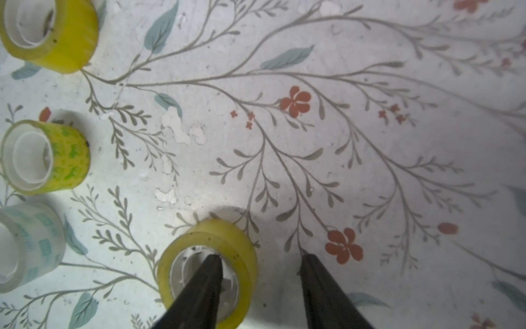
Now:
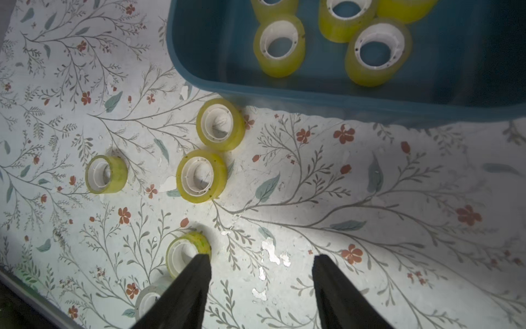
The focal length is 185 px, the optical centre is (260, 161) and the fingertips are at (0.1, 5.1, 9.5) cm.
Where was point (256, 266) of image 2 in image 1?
[157, 155]
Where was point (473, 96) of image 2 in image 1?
out of view
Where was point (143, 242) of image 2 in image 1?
out of view
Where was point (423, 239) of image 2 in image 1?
[400, 52]
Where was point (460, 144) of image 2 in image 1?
out of view
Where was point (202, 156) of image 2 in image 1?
out of view
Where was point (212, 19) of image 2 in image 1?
out of view
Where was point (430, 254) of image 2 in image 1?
[411, 73]
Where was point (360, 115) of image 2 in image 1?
out of view
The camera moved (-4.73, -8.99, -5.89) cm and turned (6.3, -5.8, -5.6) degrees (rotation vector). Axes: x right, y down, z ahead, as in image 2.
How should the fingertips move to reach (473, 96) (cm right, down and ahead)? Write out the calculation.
Same point in image 1: out of view, so can't triangulate
Estimated depth: about 14.0 cm
Right of the camera: about 16.3 cm
Down from the camera: about -4.6 cm
Offset = (right, down, depth) - fingertips = (16.3, -4.6, 14.0) - (0.1, 5.1, 9.5) = (16.2, -9.7, 4.5) cm
If I closed now, would that point be between the fingertips? no
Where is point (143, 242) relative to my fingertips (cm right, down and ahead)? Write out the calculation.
Same point in image 1: out of view, so can't triangulate
Estimated depth: about 21.1 cm
Right of the camera: about -13.4 cm
Down from the camera: about 8.6 cm
Offset = (right, down, depth) - fingertips = (-13.4, 8.6, 21.1) - (0.1, 5.1, 9.5) = (-13.5, 3.5, 11.6) cm
If I closed now, would that point be between the fingertips? no
